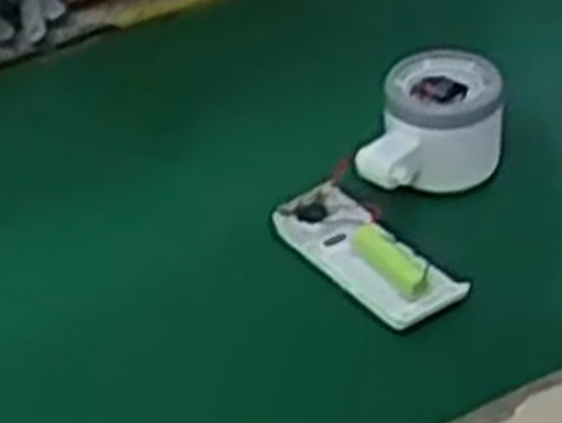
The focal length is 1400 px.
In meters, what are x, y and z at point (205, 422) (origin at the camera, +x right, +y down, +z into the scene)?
(-0.055, 0.154, 1.019)

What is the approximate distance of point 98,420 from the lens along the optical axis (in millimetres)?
1002

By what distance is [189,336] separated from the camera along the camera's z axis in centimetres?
98.4

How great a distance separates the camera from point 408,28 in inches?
41.42

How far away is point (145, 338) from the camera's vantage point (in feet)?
3.20

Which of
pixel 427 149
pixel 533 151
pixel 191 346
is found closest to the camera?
pixel 427 149

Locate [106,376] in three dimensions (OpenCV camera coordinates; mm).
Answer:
(-124, 117, 986)

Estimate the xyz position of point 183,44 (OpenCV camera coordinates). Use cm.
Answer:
(-6.6, -11.3, 94.7)

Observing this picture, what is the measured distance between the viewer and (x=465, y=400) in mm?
1024

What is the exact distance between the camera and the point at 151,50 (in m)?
0.94

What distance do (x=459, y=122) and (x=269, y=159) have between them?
0.913ft

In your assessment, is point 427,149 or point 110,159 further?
point 110,159

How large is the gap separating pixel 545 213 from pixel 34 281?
0.34 meters

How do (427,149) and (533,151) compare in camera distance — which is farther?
(533,151)

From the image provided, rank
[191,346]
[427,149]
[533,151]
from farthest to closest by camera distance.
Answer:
[191,346] > [533,151] > [427,149]

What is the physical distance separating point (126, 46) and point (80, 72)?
0.04 m

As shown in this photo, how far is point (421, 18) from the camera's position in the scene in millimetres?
1054

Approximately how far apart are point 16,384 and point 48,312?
61 mm

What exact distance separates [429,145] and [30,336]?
1.199 feet

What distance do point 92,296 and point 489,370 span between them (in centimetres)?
29.3

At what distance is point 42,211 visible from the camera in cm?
91.6

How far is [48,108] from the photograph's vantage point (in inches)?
35.90
